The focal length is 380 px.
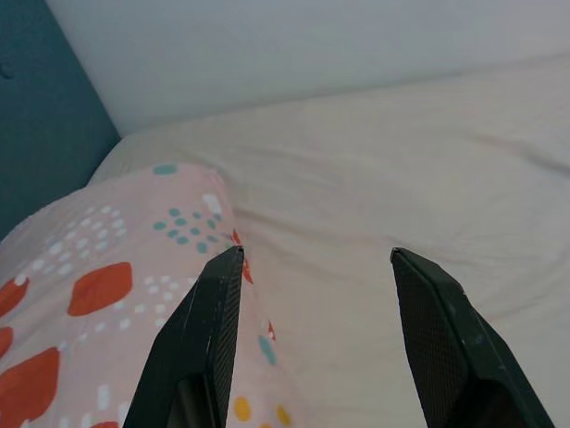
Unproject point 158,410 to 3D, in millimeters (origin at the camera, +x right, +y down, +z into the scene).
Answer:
(-21, 32, 60)

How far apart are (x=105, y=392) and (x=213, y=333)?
24.2 cm

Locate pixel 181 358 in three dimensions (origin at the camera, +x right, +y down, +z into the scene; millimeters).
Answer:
(-19, 26, 68)

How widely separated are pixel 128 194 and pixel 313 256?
26.7 cm

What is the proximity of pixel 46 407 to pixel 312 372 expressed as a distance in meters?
0.251

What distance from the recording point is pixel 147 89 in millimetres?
909

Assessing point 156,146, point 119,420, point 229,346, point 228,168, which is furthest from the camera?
point 156,146

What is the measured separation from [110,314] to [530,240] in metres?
0.508

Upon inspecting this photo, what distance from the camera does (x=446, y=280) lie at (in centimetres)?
8.7

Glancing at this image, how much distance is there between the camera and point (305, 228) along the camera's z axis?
583 millimetres

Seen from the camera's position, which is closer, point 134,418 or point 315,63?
point 134,418

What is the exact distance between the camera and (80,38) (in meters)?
0.842

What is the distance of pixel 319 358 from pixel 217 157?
511 mm

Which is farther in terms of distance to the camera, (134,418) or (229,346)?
(229,346)

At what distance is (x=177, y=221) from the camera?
430mm

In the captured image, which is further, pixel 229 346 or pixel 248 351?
pixel 248 351

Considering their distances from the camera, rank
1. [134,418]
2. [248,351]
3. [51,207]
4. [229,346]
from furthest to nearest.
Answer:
[51,207]
[248,351]
[229,346]
[134,418]

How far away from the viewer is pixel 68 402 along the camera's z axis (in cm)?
26.1

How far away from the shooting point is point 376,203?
0.600 m

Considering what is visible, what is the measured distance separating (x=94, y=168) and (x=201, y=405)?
0.909m

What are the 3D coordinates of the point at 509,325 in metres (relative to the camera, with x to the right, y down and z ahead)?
(0.249, 0.124, 0.413)

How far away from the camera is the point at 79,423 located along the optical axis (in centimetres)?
24.8

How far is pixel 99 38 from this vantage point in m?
0.841
